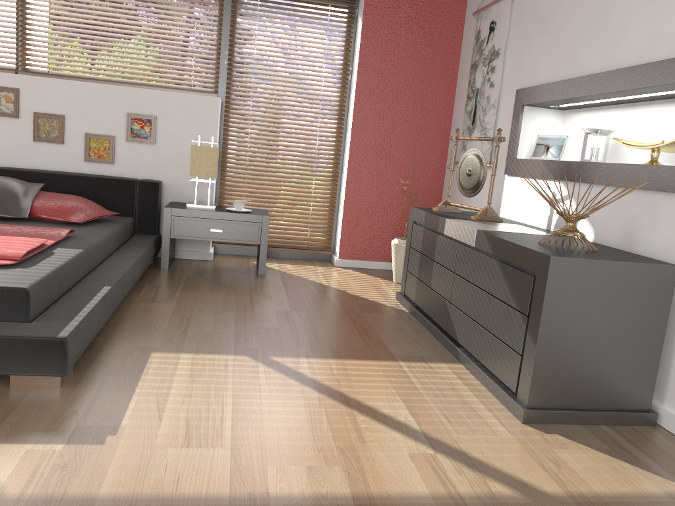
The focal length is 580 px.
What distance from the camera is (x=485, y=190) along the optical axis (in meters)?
3.91

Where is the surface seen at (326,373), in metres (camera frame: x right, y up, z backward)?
(-0.04, -0.49, -2.37)

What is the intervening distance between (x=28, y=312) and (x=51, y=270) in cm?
32

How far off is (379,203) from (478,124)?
101 cm

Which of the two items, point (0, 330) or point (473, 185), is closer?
point (0, 330)

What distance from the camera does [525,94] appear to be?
341cm

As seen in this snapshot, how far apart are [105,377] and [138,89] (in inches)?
103

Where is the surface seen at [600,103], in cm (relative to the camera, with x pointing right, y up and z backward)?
(135, 77, -300)

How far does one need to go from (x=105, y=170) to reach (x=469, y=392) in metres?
3.08

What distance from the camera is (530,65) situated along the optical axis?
134 inches

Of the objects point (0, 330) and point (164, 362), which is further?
point (164, 362)

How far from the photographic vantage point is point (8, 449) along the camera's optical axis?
1.59 meters

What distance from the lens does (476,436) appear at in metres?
1.94

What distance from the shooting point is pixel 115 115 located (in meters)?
4.12

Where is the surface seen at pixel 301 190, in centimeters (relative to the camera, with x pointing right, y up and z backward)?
(-29, 51, -472)

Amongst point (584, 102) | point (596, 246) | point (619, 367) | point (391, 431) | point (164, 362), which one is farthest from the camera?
point (584, 102)

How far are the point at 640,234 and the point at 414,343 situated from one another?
1119 millimetres

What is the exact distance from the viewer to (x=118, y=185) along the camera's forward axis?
13.2 feet

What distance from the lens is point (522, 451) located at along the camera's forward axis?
6.14ft

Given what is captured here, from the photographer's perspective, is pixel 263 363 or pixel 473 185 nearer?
pixel 263 363

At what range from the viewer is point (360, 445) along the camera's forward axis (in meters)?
1.81

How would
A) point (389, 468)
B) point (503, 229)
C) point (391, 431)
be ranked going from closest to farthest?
point (389, 468) → point (391, 431) → point (503, 229)

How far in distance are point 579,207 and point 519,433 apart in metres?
1.30
